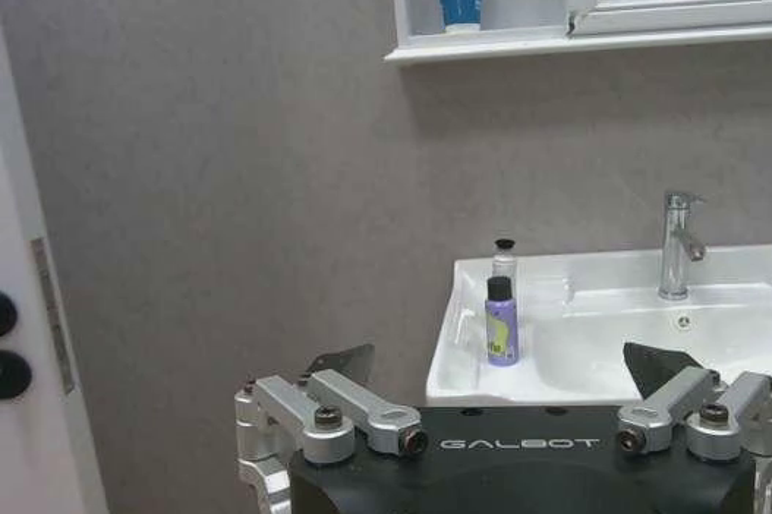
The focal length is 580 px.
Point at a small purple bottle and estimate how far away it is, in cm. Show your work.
Pixel: (500, 305)
Endpoints: (499, 275), (504, 365)
Span in pixels = √((504 - 499)² + (365 - 275)²) = 90 px
Physical span ≈ 12.8 cm
Depth = focal length × physical span / span in pixels = 580 × 12.8 / 90 = 82.5 cm
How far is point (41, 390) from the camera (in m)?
0.587
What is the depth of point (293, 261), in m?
1.133
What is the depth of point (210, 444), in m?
1.229
